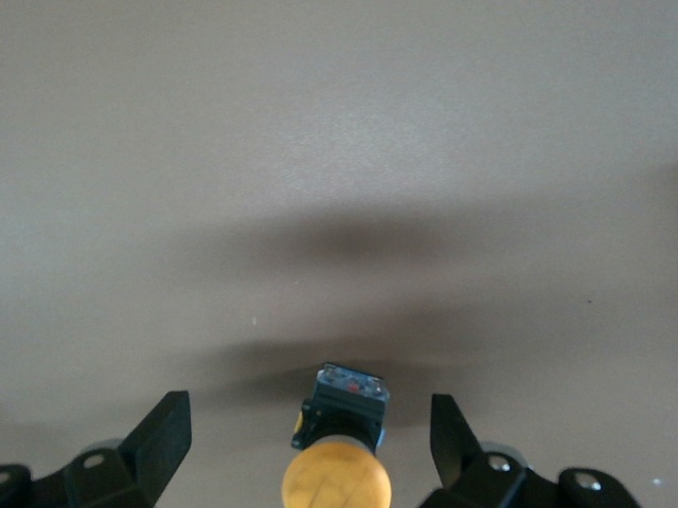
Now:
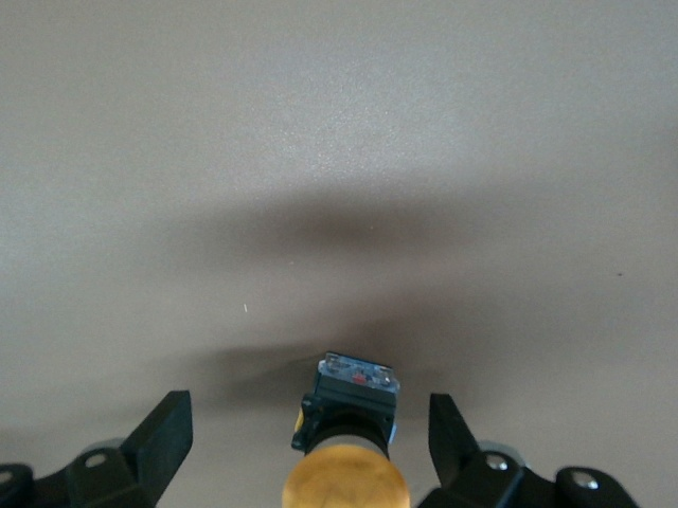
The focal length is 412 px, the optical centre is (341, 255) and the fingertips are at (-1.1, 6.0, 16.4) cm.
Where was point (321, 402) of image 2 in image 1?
[319, 407]
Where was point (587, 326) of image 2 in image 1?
[577, 335]
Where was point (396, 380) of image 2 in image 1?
[387, 390]
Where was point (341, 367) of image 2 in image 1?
[338, 377]
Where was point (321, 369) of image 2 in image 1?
[320, 378]
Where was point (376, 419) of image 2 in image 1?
[367, 424]
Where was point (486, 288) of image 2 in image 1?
[479, 300]
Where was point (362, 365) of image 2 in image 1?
[357, 376]
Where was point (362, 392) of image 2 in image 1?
[356, 399]
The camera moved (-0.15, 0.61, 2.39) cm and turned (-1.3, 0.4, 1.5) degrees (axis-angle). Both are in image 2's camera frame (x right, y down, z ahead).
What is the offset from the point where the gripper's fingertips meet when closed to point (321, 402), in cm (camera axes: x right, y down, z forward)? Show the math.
Same point in image 1: (319, 407)
Lens distortion: small
Corrected for the turn = (319, 407) rotated by (1.3, -0.4, -1.5) degrees = (320, 397)
Parallax in y = 397 − 402 = -5 px, too small to triangulate
Estimated depth ≈ 16.1 cm
Right of the camera = (x − centre x) × depth / focal length = (321 − 341) × 16.1 / 412 = -0.8 cm
Down from the camera = (y − centre y) × depth / focal length = (402 − 255) × 16.1 / 412 = 5.7 cm
From the fingertips = (right, down, depth) − fingertips = (-0.8, 5.7, 16.1) − (-1.1, 6.0, 16.4) = (0.3, -0.3, -0.3) cm
If I closed now, would that point be between the fingertips? yes
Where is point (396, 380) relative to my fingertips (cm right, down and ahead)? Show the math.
Same point in image 1: (387, 390)
Lens distortion: small
Corrected for the turn = (387, 390) rotated by (1.3, -0.4, -1.5) degrees = (387, 378)
Parallax in x = 387 − 396 = -9 px, too small to triangulate
Estimated depth ≈ 18.2 cm
Right of the camera = (x − centre x) × depth / focal length = (396 − 341) × 18.2 / 412 = 2.4 cm
Down from the camera = (y − centre y) × depth / focal length = (380 − 255) × 18.2 / 412 = 5.5 cm
From the fingertips = (right, down, depth) − fingertips = (2.4, 5.5, 18.2) − (-1.1, 6.0, 16.4) = (3.5, -0.5, 1.8) cm
If I closed now, would that point be between the fingertips? no
